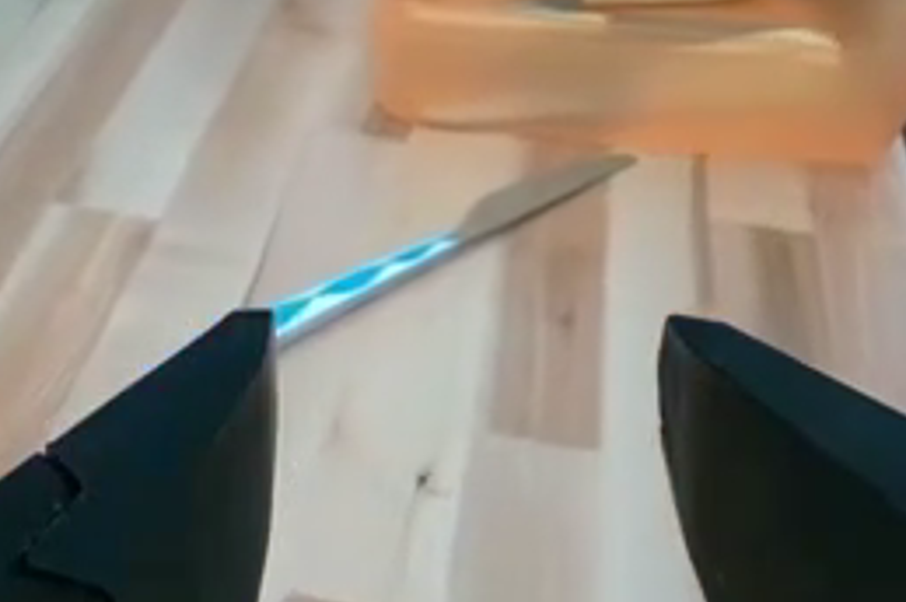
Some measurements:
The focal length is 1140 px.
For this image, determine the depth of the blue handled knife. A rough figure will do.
0.41 m
